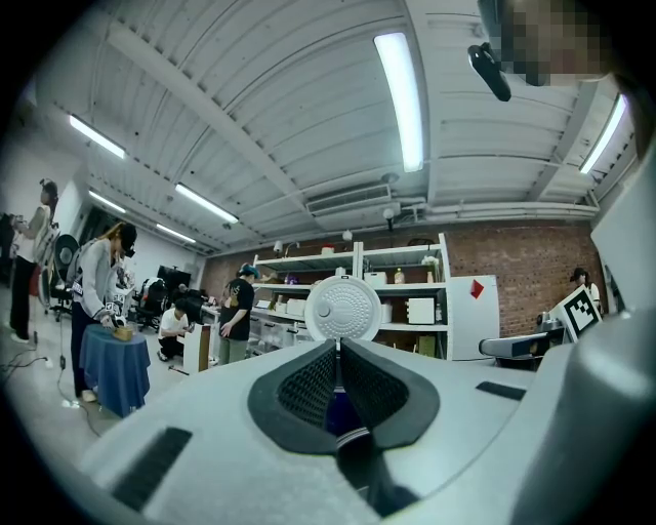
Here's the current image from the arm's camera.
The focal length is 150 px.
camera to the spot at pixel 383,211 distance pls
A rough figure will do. 1.96 metres or so.
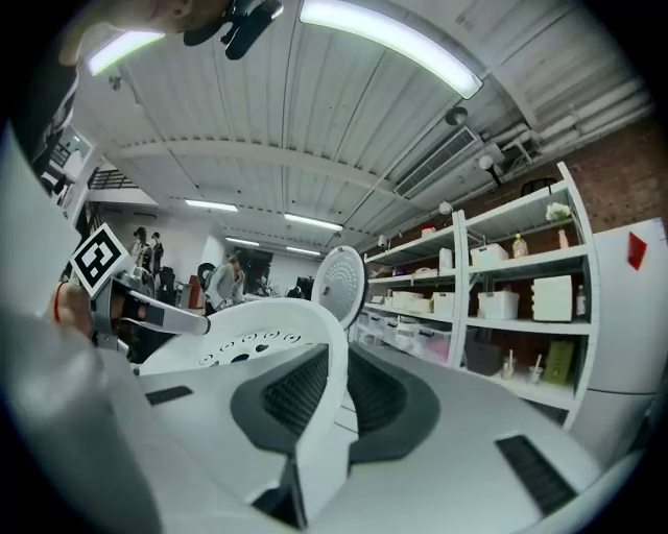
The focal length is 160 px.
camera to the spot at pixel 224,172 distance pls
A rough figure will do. 2.15 metres or so.
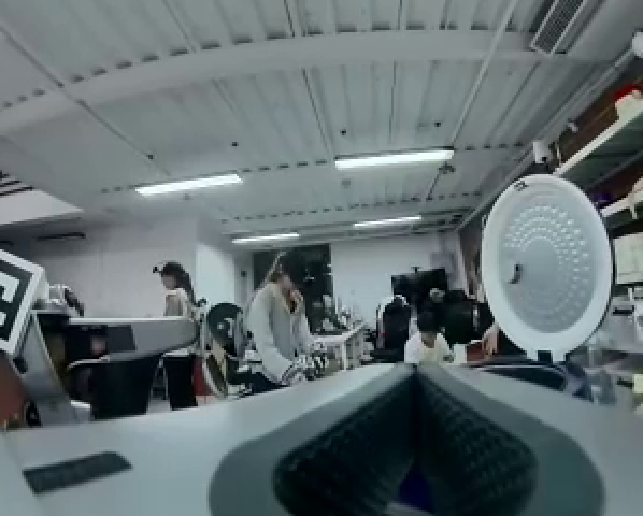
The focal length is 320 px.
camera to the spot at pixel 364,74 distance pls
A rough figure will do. 2.30 metres or so.
